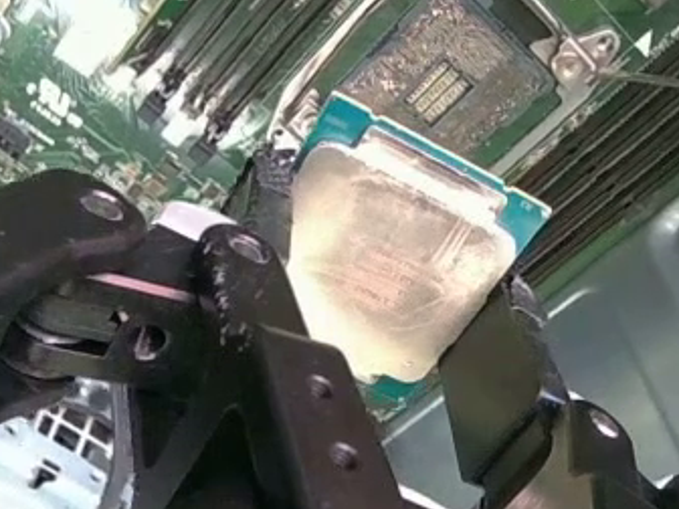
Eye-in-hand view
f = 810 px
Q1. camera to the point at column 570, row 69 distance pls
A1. 0.260 meters.

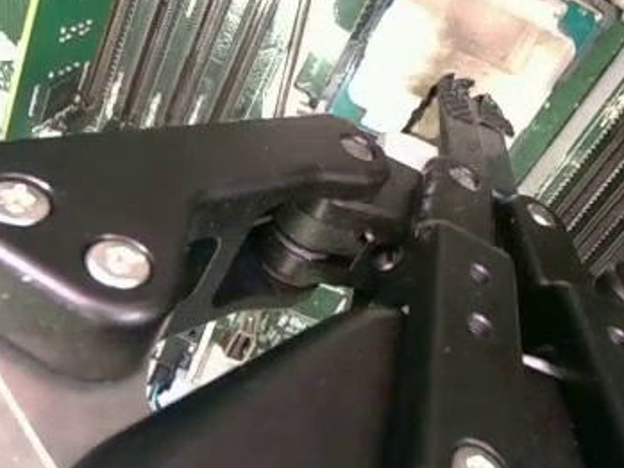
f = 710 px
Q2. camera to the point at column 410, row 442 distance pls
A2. 0.065 meters.

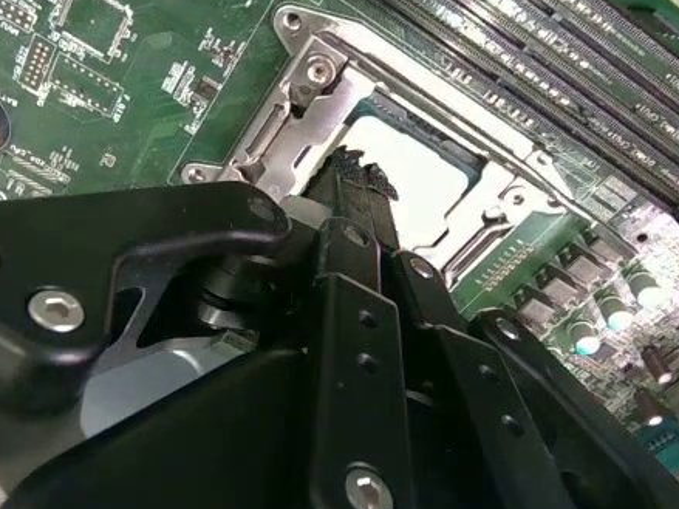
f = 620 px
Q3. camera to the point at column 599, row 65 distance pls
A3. 0.162 meters.

